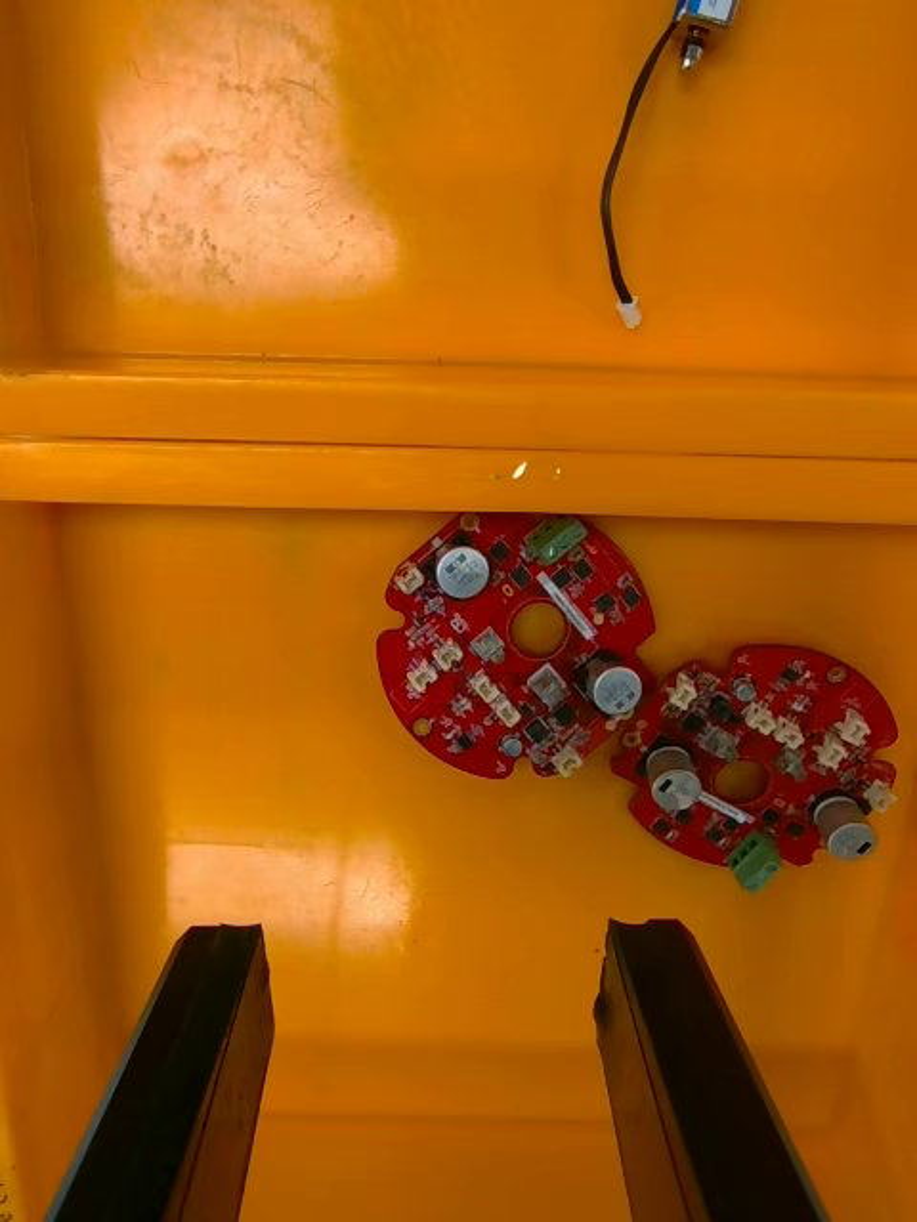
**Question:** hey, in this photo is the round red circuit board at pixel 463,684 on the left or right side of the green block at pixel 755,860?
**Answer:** Left.

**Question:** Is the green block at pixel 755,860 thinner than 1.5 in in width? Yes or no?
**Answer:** Yes.

